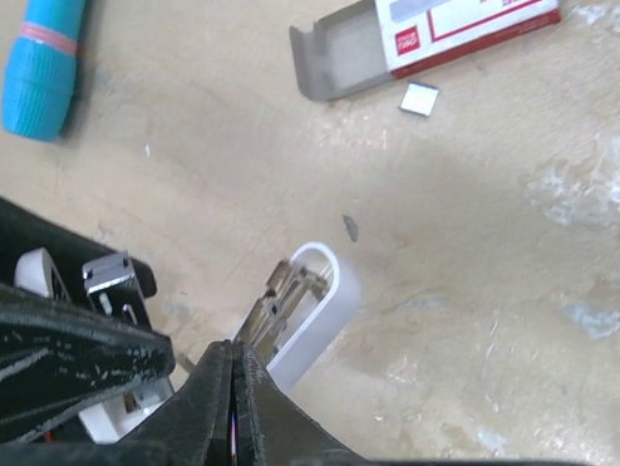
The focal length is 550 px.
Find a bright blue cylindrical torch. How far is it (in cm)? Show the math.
Position in the image: (45, 54)
Edge pixels: (10, 52), (76, 62)
Apparent span = sqrt((76 - 10)**2 + (62 - 52)**2) = 67 px
Real span ~ 4.1 cm
Distance = focal length * real span / apparent span = 550 * 4.1 / 67 = 33.7 cm
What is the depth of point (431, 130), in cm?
24.9
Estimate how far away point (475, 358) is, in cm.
24.6
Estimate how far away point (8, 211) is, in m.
0.16
